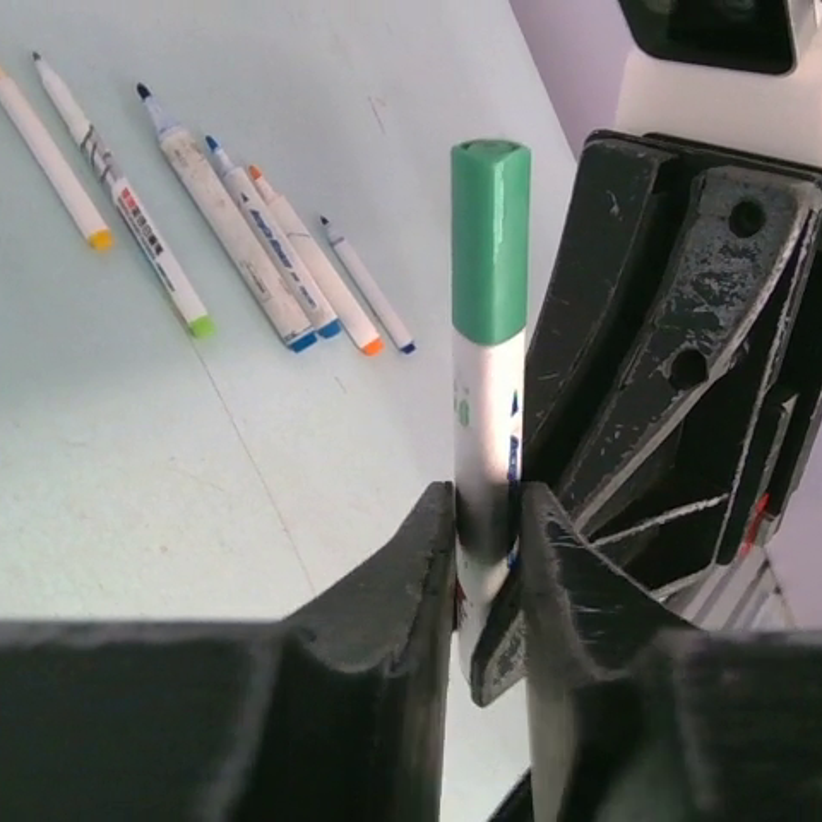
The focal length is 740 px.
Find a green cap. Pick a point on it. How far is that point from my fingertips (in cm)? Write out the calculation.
Where the fingertips would meet: at (488, 500), depth: about 14.9 cm
Green cap: at (487, 161), depth: about 10.7 cm
Ahead = object depth - fingertip depth = 10.7 - 14.9 = -4.2 cm
Right of the fingertips: about 0.1 cm
Down from the fingertips: about -5.4 cm
Straight-line distance = sqrt(ahead^2 + right^2 + down^2) = sqrt((-4.2)^2 + 0.1^2 + (-5.4)^2) = 6.8 cm
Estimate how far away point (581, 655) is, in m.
0.067
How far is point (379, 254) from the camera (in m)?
0.430
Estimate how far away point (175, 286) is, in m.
0.315
